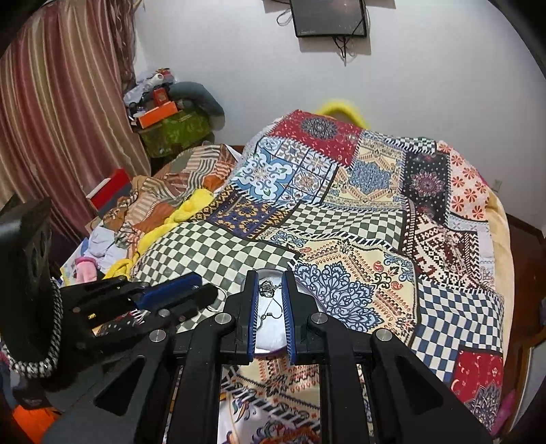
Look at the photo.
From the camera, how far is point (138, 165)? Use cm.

151.2 cm

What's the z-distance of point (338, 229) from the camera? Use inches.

12.5 in

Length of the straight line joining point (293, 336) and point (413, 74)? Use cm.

132.4 cm

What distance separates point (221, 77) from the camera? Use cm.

124.9 cm

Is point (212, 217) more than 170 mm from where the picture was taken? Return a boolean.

true

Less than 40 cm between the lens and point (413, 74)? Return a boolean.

false

